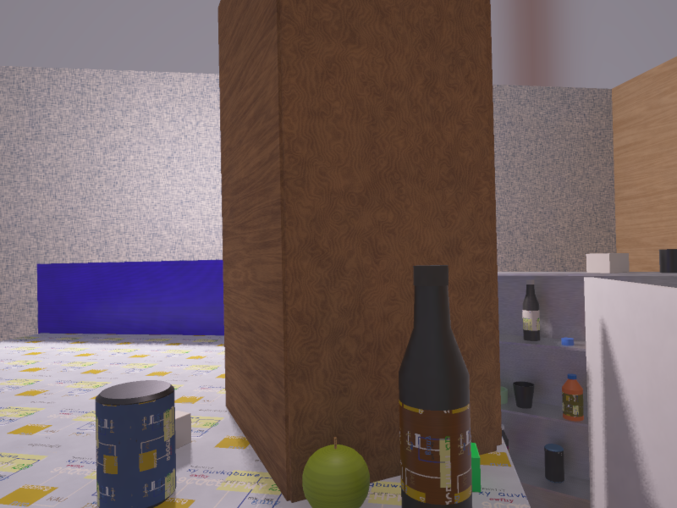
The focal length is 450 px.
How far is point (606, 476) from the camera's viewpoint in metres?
1.13

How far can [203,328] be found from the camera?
146.9 centimetres

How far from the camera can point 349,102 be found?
0.48 meters

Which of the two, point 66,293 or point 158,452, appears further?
point 66,293

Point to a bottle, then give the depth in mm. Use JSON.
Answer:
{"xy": [434, 403], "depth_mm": 363}

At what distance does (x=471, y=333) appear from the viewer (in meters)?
0.54

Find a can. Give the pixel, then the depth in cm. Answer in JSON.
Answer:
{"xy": [135, 444], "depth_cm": 42.9}

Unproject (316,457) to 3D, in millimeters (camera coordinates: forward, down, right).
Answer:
(422, 190, -21)

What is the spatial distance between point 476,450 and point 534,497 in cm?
166.9

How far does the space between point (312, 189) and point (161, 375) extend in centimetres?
68.9

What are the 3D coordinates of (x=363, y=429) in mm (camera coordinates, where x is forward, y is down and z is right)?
(478, 186, 26)

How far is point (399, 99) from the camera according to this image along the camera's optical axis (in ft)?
1.65

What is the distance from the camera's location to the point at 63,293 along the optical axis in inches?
61.99

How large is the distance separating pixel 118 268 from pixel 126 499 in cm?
124.8

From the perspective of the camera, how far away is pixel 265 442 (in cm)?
51.9

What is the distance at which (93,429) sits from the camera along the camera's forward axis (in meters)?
0.65

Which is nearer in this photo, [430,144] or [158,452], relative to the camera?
[158,452]

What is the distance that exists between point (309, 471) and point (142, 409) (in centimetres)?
16.9

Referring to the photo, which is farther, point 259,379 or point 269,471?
point 259,379
